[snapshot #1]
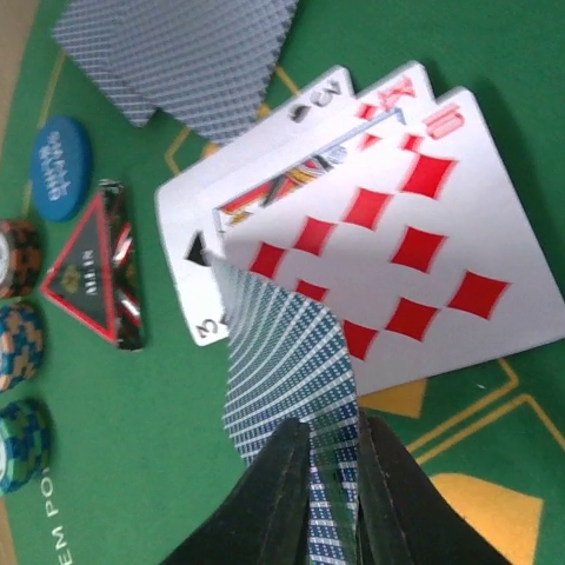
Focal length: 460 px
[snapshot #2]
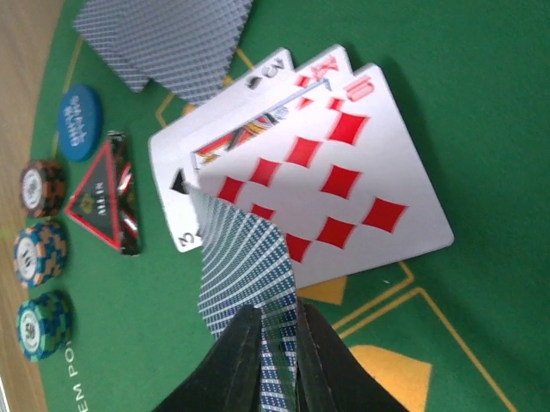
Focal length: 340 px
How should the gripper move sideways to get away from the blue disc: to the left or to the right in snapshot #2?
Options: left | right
right
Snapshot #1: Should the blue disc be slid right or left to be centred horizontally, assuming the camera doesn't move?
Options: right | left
right
